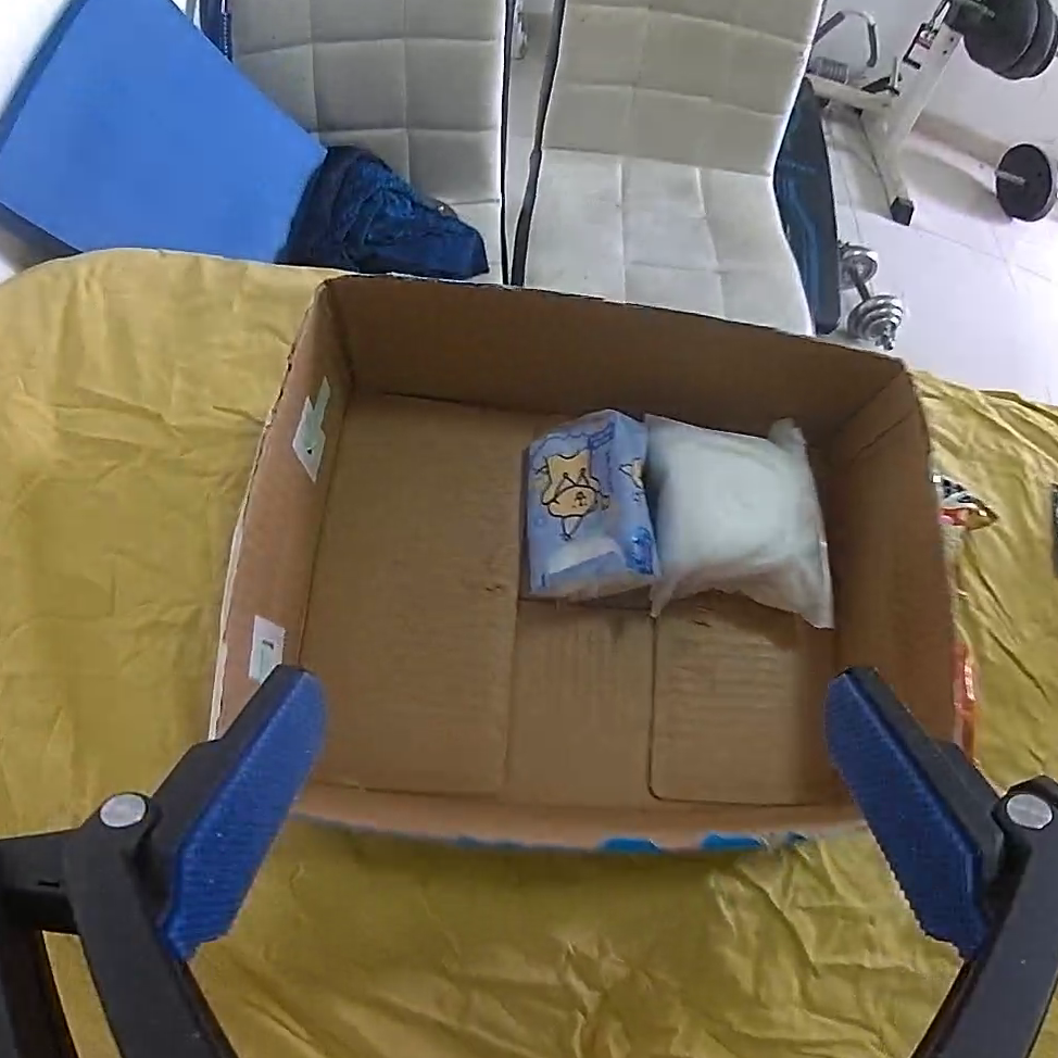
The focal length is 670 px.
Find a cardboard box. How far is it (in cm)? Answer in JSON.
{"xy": [479, 712], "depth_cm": 34.4}
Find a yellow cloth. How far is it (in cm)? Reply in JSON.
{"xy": [45, 495], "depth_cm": 34.5}
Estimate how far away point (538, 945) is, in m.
0.301
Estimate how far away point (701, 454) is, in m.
0.362
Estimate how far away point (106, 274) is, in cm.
42.6
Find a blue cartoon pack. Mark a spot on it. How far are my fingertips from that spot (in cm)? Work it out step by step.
Where the fingertips would meet: at (568, 654), depth ≈ 13.1 cm
Blue cartoon pack: at (588, 520), depth ≈ 35.5 cm
Forward = object depth − fingertip depth = 35.5 − 13.1 = 22.4 cm
Right of the fingertips ≈ 1.0 cm
Down from the fingertips ≈ -1.3 cm
Distance = √(forward² + right² + down²) = √(22.4² + 1.0² + (-1.3)²) = 22.5 cm
